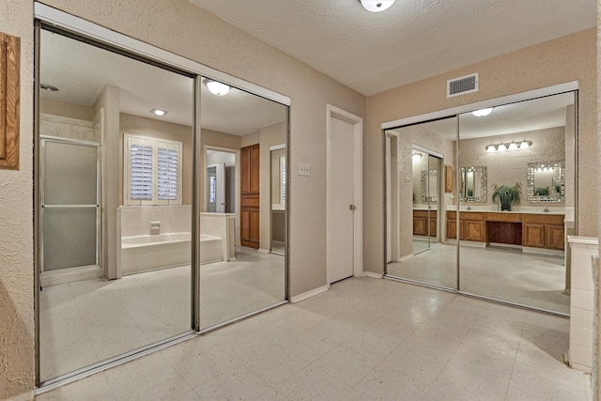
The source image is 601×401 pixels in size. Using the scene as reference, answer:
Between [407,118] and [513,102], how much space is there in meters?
1.12

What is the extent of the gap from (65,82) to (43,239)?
3.57 ft

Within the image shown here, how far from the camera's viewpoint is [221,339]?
2.06 meters

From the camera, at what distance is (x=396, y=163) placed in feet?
13.2

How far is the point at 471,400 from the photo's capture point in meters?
1.42

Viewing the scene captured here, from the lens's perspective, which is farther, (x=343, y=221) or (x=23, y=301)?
(x=343, y=221)

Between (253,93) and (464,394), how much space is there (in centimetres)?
280

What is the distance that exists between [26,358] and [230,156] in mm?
1967

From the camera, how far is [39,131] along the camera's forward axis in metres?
1.54

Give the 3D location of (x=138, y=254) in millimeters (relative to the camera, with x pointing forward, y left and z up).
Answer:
(2486, 1555, -514)

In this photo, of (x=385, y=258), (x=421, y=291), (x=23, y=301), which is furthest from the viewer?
(x=385, y=258)

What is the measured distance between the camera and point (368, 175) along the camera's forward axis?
3.90 meters

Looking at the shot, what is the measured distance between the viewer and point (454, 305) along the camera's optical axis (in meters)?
2.77

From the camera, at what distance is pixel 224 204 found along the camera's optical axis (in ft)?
8.57

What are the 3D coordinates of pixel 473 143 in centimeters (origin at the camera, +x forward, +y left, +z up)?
(363, -243, 80)

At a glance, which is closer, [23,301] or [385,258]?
[23,301]

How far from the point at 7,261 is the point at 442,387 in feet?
8.24

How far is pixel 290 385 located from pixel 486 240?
4.14 meters

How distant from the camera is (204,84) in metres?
2.25

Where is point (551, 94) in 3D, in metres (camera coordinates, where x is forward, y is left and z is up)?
(2.56, -2.48, 1.05)

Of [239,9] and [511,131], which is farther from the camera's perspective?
[511,131]

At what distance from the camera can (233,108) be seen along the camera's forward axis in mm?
2531

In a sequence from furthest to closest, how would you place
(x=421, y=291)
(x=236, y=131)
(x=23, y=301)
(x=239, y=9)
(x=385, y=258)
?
(x=385, y=258)
(x=421, y=291)
(x=236, y=131)
(x=239, y=9)
(x=23, y=301)
